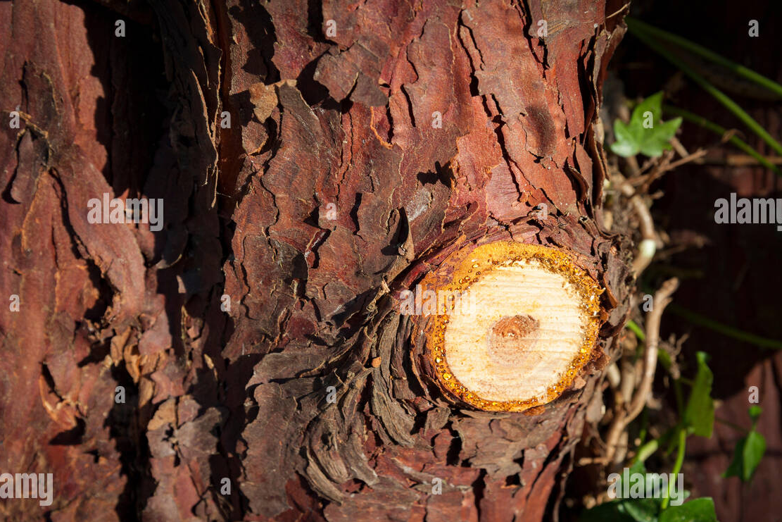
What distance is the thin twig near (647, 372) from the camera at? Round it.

25 centimetres

